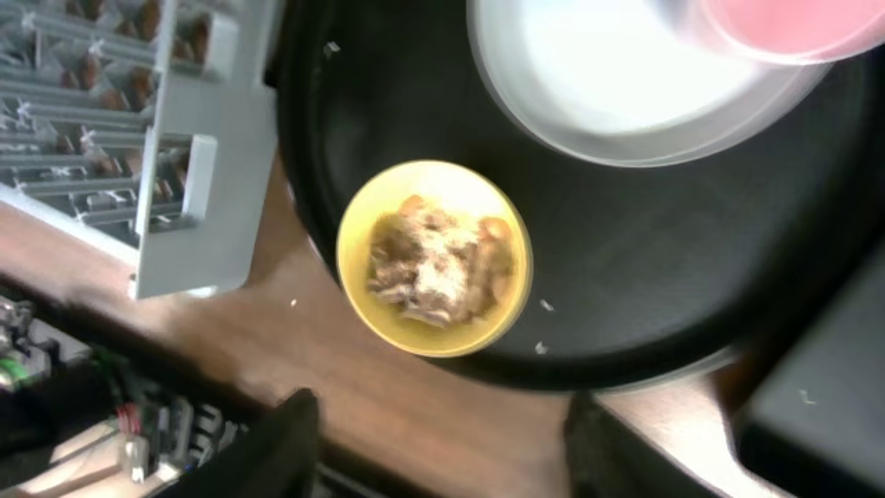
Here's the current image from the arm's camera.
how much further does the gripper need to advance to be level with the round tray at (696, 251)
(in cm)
~17.9 cm
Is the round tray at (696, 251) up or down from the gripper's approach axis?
Down
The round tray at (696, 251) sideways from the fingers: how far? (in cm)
Right 15.8 cm
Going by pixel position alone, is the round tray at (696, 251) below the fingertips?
No
